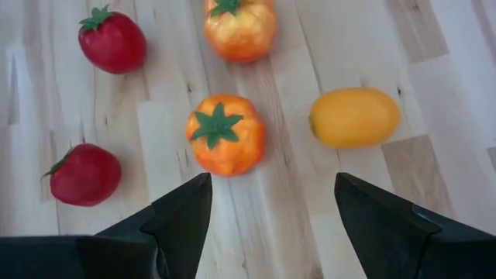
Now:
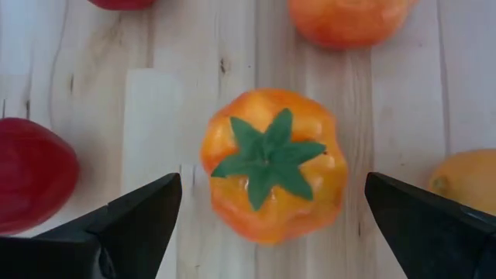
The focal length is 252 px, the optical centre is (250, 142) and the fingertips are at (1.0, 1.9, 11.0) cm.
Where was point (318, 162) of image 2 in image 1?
[241, 123]
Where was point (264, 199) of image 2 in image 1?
[215, 146]
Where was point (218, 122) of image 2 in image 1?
[191, 117]
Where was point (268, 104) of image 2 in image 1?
[212, 102]
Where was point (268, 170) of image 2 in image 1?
[216, 132]
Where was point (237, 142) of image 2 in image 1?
[200, 123]
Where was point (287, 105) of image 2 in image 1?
[221, 100]
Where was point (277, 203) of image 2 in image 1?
[223, 147]
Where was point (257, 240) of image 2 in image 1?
[221, 171]
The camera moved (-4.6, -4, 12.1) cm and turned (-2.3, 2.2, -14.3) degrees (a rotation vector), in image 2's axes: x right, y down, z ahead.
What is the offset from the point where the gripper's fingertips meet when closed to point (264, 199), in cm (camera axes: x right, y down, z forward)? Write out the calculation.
Same point in image 1: (215, 146)
Lens distortion: small
With the camera's turn undone = (215, 146) rotated by (2.3, -2.2, 14.3) degrees = (207, 126)
Disparity in y = 126 − 199 = -73 px
Pixels from centre = 126 − 142 = -16 px
Depth = (focal length × move down − pixels from centre × move ahead) ÷ disparity = (252 × (-4) − (-16) × 12.1) ÷ (-73) = (-1008 − (-193.6)) ÷ (-73) = -814.4 ÷ (-73) = 11.2 cm
Right of the camera = (x − centre x) × depth ÷ focal length = (264 − 250) × 11.2 ÷ 252 = 0.6 cm
Down from the camera = (y − centre y) × depth ÷ focal length = (199 − 142) × 11.2 ÷ 252 = 2.5 cm
Offset = (right, down, depth) − fingertips = (0.6, 2.5, 11.2) − (1.0, 1.9, 11.0) = (-0.4, 0.6, 0.2) cm
Between the fingers? yes
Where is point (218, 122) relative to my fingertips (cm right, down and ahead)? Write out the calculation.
Same point in image 1: (191, 117)
Lens distortion: small
With the camera's turn undone = (191, 117) rotated by (2.3, -2.2, 14.3) degrees = (190, 91)
Disparity in y = 91 − 122 = -31 px
Pixels from centre = 91 − 142 = -51 px
Depth = (focal length × move down − pixels from centre × move ahead) ÷ disparity = (252 × (-4) − (-51) × 12.1) ÷ (-31) = (-1008 − (-617.1)) ÷ (-31) = -390.9 ÷ (-31) = 12.6 cm
Right of the camera = (x − centre x) × depth ÷ focal length = (218 − 250) × 12.6 ÷ 252 = -1.6 cm
Down from the camera = (y − centre y) × depth ÷ focal length = (122 − 142) × 12.6 ÷ 252 = -1.0 cm
Offset = (right, down, depth) − fingertips = (-1.6, -1.0, 12.6) − (1.0, 1.9, 11.0) = (-2.6, -2.9, 1.6) cm
Between the fingers? no
